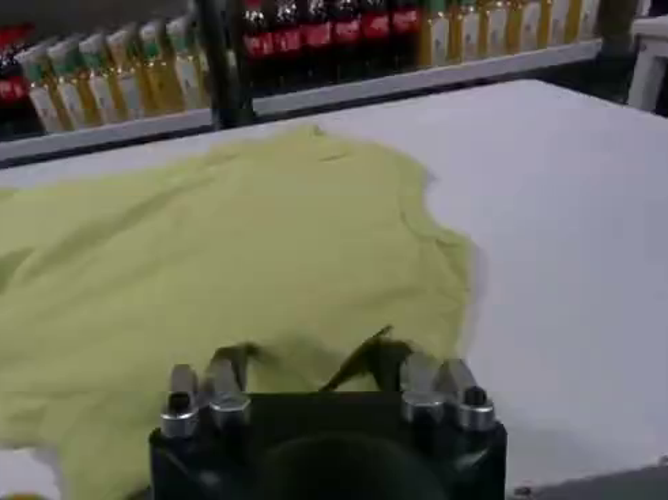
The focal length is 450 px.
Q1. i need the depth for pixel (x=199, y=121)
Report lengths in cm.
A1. Around 111.0 cm.

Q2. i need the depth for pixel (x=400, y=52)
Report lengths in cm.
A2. Around 114.8 cm.

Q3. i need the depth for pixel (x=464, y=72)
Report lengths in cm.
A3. Around 115.4 cm.

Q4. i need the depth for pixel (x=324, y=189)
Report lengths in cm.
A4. Around 43.8 cm.

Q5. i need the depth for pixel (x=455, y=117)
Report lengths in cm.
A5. Around 59.5 cm.

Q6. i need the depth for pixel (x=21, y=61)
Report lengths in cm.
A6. Around 101.9 cm.

